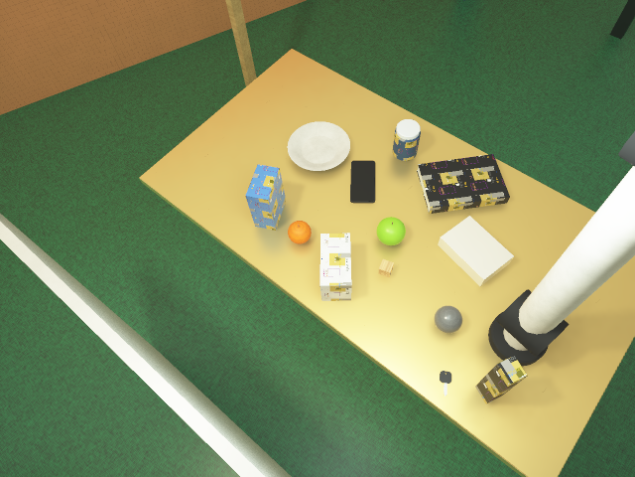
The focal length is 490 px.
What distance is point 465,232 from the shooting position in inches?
50.69

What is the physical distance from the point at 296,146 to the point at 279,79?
304 millimetres

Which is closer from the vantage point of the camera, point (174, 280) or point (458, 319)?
point (458, 319)

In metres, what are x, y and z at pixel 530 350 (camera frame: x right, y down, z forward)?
(0.456, 0.239, 1.060)

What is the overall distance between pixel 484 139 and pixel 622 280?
5.135 ft

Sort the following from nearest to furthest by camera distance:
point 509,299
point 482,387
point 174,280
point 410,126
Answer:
point 482,387 → point 509,299 → point 410,126 → point 174,280

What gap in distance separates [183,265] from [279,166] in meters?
1.111

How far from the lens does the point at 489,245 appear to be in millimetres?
1264

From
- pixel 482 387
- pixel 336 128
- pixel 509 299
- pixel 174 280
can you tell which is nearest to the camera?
pixel 482 387

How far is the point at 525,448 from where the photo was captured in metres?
1.069

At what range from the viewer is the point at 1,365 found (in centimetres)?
219.3

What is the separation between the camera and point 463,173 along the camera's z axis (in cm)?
139.4

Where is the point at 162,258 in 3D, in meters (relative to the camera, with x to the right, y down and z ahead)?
(-0.758, 0.099, 2.414)

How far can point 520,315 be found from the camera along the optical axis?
3.409 ft

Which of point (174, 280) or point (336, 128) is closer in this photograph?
point (336, 128)

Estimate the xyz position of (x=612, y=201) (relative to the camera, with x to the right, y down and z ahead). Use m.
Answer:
(0.386, -0.049, 0.647)

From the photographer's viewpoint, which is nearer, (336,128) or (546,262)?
(546,262)

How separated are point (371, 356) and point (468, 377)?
0.228m

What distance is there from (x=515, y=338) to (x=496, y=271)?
210 mm

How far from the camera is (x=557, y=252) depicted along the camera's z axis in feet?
4.239

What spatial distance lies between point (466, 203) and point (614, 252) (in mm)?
665

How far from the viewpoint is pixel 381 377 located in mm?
2080

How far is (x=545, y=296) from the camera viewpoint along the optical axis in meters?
0.903
